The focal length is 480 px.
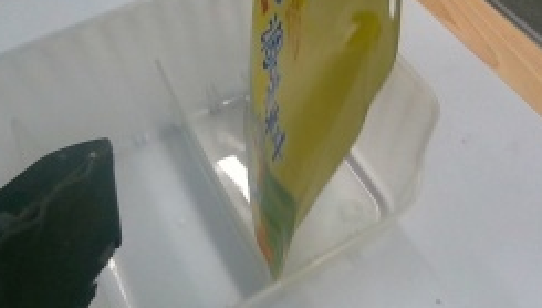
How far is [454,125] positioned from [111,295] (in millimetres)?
222

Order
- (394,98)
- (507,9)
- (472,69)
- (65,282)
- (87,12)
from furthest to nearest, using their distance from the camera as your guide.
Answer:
(507,9), (87,12), (472,69), (394,98), (65,282)

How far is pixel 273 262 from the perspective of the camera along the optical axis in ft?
0.672

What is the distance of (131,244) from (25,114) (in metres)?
0.088

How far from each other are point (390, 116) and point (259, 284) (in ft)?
0.364

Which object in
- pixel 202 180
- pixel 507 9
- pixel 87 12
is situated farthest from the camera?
pixel 507 9

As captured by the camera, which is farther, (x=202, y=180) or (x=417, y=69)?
(x=417, y=69)

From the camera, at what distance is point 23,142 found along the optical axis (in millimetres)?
257

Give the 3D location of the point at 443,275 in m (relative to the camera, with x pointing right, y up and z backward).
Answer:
(0.091, -0.064, -0.253)

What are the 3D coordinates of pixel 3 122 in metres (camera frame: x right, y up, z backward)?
(-0.134, 0.016, -0.247)

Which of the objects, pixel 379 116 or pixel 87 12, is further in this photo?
pixel 87 12

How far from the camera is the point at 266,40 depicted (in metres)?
0.186

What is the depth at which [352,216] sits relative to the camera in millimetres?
274

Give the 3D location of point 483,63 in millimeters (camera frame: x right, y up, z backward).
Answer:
(147, 63, -321)

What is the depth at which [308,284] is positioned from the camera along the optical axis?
0.835 feet

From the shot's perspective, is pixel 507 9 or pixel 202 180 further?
pixel 507 9

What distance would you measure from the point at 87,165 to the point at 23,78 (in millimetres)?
182

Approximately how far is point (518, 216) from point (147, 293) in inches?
8.18

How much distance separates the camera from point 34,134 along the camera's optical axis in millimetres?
261

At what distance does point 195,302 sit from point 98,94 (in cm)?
12.1

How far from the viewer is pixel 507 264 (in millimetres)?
253

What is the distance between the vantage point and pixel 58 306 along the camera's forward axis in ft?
0.239

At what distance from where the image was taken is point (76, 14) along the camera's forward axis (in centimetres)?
36.9
